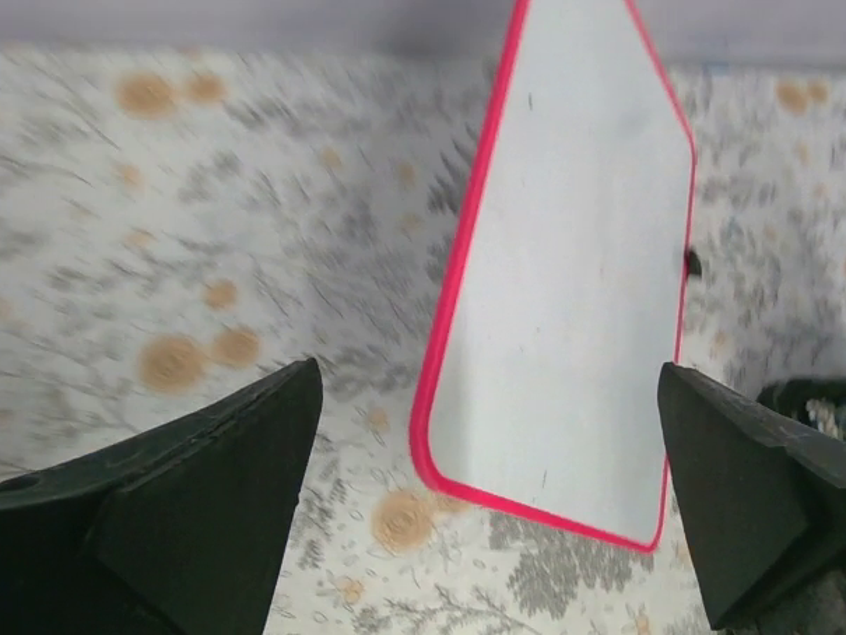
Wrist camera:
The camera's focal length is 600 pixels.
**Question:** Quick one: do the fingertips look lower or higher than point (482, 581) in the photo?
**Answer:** higher

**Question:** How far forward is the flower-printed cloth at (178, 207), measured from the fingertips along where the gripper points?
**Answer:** 239 mm

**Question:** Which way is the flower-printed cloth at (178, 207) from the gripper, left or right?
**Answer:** left

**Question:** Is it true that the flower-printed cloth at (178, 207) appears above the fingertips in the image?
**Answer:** yes

